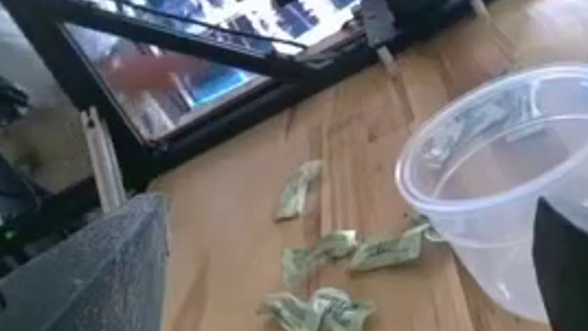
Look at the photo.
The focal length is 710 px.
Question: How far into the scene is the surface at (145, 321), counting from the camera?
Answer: 98 millimetres

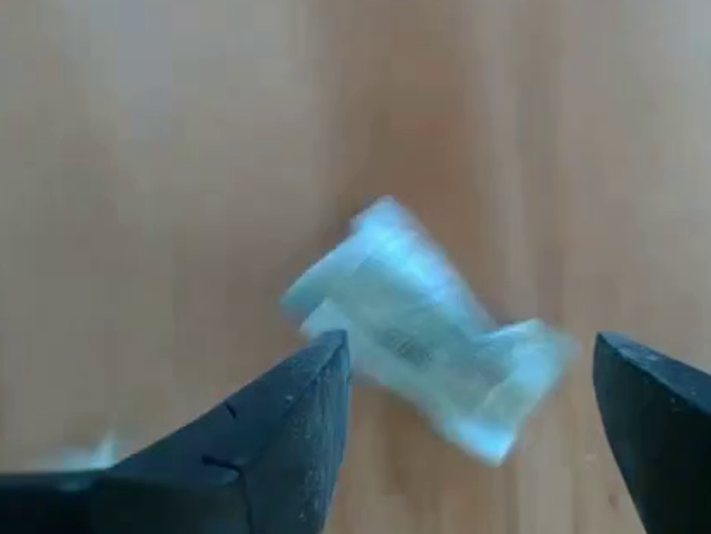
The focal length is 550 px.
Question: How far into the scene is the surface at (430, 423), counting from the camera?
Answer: 134 millimetres

